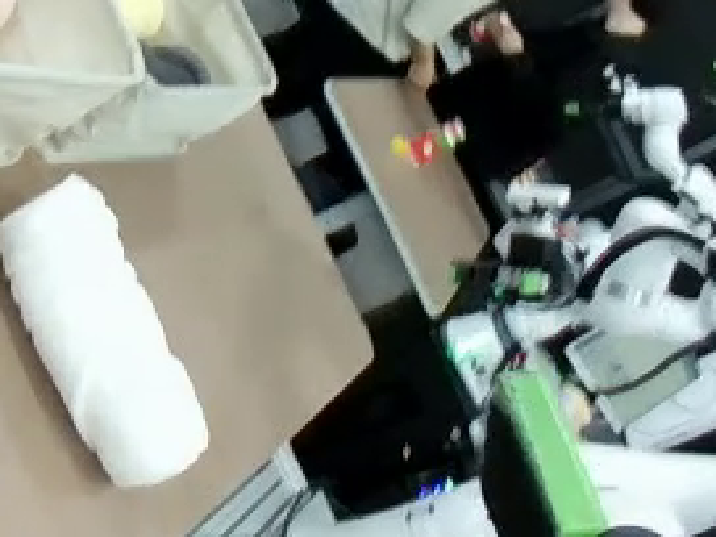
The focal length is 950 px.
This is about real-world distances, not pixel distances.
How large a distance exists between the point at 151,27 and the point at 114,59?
10.55 inches

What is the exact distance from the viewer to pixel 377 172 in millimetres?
2100

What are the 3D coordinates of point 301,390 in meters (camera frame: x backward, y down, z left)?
(-1.010, 0.131, 0.058)

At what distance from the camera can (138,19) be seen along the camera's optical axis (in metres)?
0.877

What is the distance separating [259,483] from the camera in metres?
1.149

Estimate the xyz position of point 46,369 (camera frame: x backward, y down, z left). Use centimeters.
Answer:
(-61.4, 7.1, 20.6)

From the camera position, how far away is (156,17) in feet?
2.994

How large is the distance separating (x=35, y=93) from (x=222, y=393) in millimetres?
378

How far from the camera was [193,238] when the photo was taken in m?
0.924

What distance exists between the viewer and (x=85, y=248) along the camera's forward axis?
24.22 inches

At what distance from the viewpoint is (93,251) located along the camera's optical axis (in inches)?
24.36

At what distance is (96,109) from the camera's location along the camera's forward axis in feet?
2.317

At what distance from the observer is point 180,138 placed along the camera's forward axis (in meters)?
0.926

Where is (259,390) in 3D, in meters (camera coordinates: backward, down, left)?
(-0.920, 0.120, 0.093)

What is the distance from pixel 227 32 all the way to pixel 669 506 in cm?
67.2
